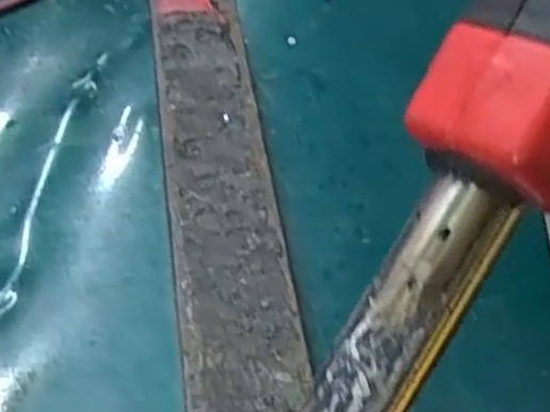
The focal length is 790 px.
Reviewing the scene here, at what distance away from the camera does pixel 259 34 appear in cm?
30.1

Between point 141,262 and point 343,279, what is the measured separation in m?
0.060

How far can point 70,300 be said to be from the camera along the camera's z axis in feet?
0.721

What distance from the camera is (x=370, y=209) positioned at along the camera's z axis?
254 millimetres

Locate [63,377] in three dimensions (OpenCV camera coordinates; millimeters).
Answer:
(-56, 45, 204)

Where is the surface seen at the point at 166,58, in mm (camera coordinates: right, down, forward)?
(-36, -50, 265)

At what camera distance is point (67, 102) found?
0.889ft

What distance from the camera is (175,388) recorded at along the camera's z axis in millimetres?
205

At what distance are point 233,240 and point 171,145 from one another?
1.62 inches

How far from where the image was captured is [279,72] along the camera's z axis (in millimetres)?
294

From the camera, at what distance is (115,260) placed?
230mm

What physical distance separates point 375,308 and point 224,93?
13.2 centimetres

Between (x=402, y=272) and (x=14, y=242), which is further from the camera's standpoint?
(x=14, y=242)

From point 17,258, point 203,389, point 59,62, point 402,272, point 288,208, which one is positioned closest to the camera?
point 402,272

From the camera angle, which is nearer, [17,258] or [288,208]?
[17,258]

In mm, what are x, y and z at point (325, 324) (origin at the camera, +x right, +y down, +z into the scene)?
(14, 33, 222)

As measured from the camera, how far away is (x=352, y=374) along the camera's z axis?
0.141m

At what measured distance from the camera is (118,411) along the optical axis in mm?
199

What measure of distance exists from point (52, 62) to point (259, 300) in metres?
0.138

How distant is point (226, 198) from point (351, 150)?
62 millimetres

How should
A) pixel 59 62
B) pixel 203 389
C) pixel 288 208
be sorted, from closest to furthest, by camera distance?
pixel 203 389, pixel 288 208, pixel 59 62

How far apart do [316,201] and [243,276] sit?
5.5 cm

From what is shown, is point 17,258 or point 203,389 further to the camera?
point 17,258
